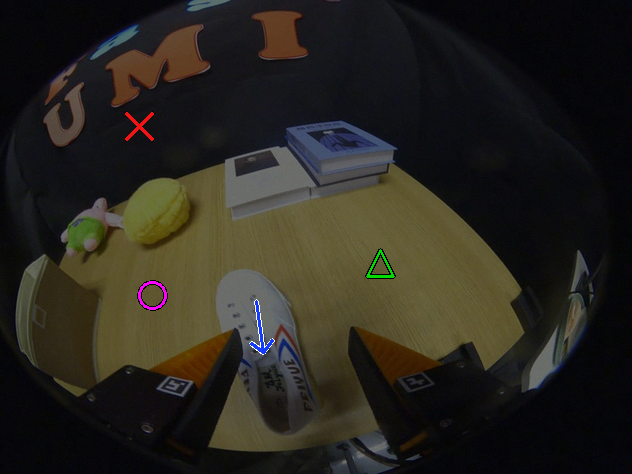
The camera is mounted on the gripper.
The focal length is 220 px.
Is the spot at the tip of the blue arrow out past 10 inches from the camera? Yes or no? no
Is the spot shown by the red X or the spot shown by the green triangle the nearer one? spot shown by the green triangle
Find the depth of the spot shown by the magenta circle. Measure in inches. 10.5
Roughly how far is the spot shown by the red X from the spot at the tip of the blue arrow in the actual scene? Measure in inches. 31.8
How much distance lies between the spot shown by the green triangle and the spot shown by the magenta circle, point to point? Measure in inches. 14.5
